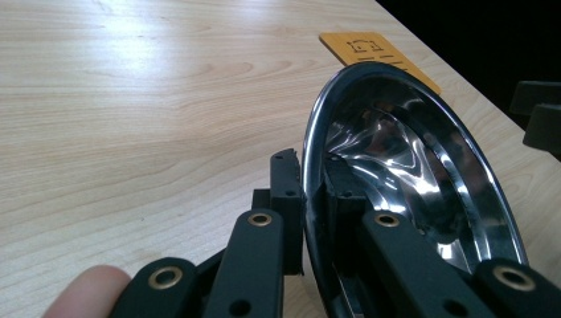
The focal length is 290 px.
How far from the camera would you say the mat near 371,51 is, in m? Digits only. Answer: 0.396
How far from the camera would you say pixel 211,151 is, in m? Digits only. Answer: 0.203
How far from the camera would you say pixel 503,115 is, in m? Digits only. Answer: 0.437
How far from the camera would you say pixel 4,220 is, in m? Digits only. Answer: 0.136
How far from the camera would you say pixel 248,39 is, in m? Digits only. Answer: 0.309
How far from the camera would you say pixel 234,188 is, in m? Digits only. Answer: 0.192
